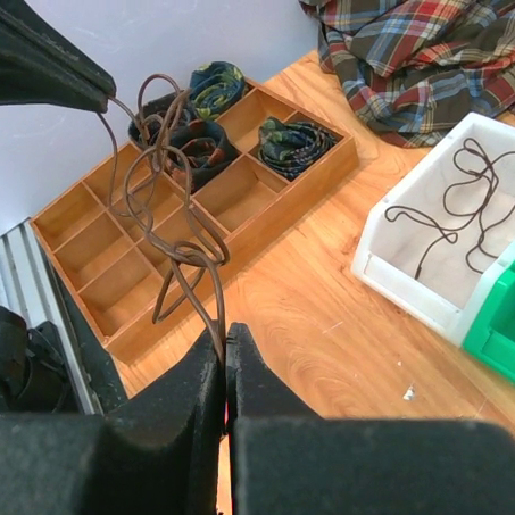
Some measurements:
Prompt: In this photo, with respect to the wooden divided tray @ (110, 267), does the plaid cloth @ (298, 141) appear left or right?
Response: right

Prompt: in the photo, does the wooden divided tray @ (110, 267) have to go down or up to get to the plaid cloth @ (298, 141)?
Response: up

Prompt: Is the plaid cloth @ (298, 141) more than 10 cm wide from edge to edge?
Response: no

